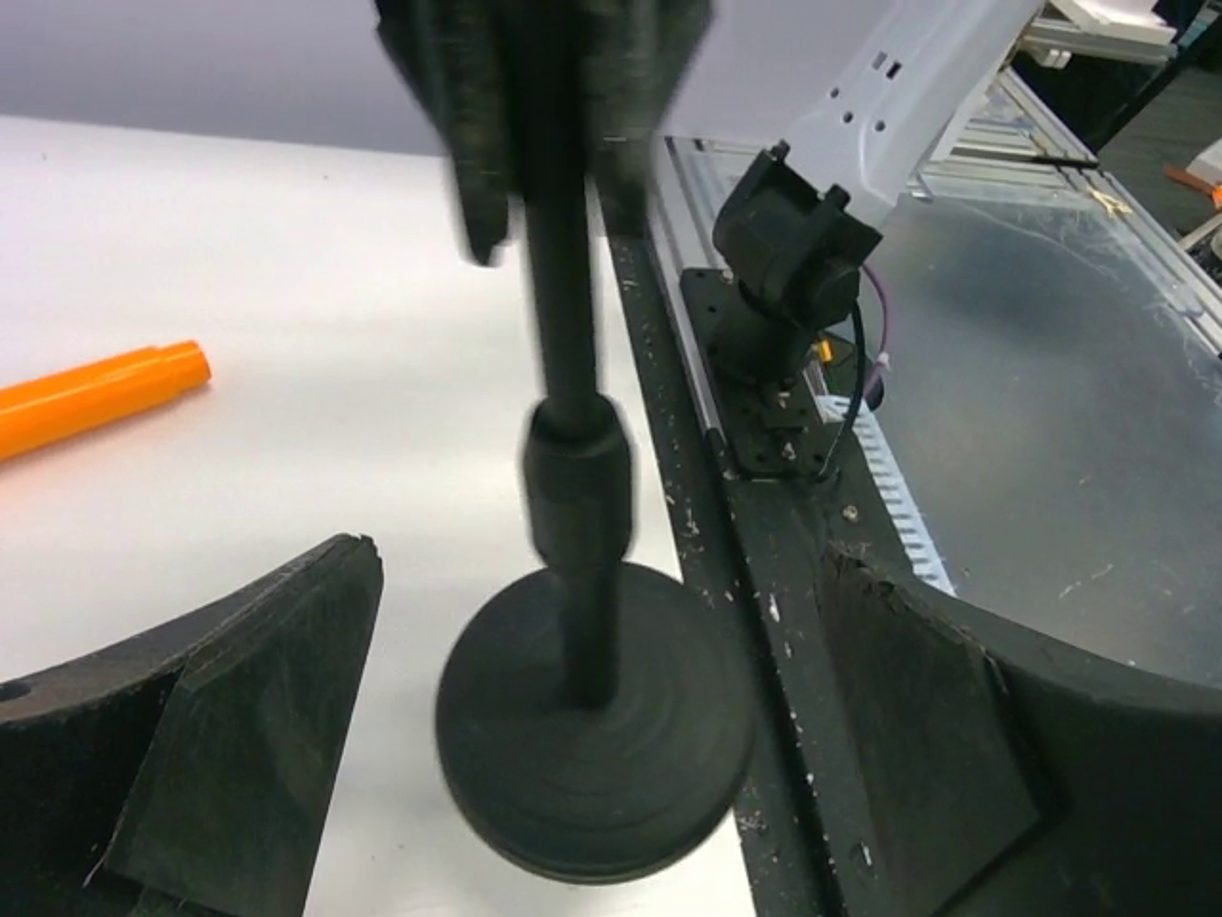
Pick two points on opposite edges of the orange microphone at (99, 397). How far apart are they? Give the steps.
Physical size ≈ 3.2 cm
Opposite edges: (88, 364), (108, 423)
Size in pixels = √((108 − 88)² + (423 − 364)²) = 62 px
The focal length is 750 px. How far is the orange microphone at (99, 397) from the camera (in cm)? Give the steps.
Depth = focal length × physical size / size in pixels = 750 × 3.2 / 62 = 38.7 cm
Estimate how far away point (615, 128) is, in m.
0.087
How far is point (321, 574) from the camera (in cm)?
11.9
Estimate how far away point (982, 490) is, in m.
0.506
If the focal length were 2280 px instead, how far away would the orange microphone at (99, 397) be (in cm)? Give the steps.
Depth = focal length × physical size / size in pixels = 2280 × 3.2 / 62 = 117.7 cm
